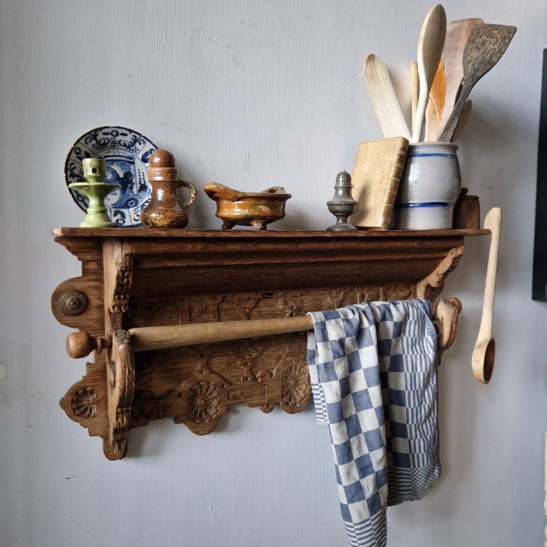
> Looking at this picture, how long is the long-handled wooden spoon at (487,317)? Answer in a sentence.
My estimate is 0.33 m.
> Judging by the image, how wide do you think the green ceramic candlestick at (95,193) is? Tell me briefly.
Just about 0.07 m.
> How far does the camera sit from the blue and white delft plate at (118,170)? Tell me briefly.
Roughly 1.20 m.
